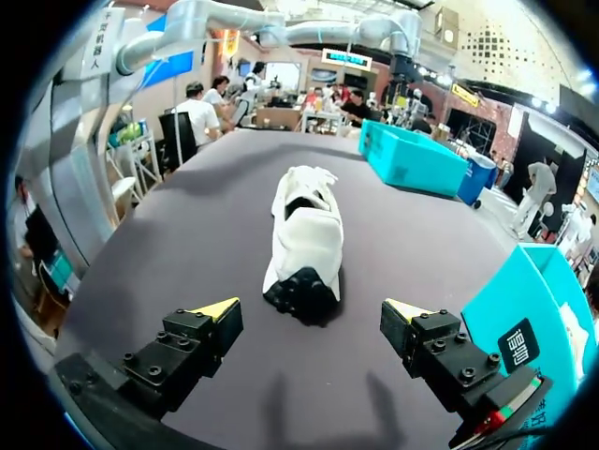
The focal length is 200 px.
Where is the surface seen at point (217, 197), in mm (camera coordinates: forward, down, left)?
(387, -72, 205)

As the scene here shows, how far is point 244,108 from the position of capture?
269.1 centimetres

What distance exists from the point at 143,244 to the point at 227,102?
10.609 ft

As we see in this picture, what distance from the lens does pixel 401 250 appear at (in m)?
0.32

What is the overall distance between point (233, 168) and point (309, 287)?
46.8 cm

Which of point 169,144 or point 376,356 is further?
point 169,144

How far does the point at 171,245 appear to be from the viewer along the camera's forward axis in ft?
0.86

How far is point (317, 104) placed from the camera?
2360 mm

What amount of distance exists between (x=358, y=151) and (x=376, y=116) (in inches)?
106.65

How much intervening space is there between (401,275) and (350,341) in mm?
139

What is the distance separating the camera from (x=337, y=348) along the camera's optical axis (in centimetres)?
18.4

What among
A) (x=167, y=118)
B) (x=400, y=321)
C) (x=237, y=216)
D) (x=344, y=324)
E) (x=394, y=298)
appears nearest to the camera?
(x=400, y=321)

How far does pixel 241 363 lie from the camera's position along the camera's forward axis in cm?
15.6

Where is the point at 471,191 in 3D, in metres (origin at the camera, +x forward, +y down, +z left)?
(2.400, -0.633, -2.577)

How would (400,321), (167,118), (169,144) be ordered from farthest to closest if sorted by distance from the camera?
(169,144) > (167,118) > (400,321)

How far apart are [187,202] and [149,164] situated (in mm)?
2182

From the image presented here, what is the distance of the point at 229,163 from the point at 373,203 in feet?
1.41

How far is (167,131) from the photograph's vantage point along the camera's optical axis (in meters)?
1.19

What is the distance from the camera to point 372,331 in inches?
7.95

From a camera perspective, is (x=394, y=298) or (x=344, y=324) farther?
(x=394, y=298)

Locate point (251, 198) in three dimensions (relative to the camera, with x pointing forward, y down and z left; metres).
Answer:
(0.396, -0.068, 0.129)

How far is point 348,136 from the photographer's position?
2766 millimetres
